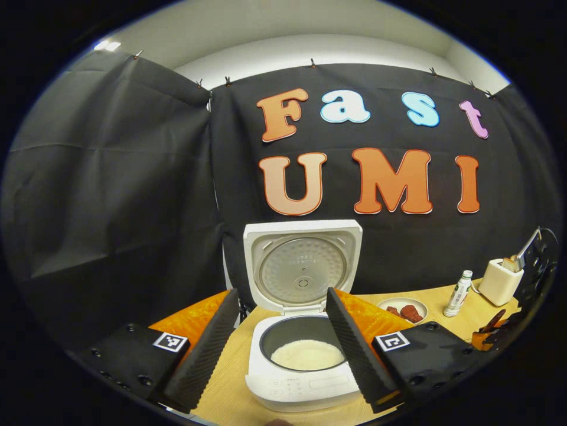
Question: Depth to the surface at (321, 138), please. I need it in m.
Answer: 0.813

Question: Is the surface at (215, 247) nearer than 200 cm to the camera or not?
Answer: Yes

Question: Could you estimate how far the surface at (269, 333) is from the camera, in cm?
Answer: 34.6

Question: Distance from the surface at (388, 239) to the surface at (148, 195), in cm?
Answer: 102.0

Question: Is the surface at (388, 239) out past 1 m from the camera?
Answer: No

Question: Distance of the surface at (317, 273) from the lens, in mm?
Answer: 395

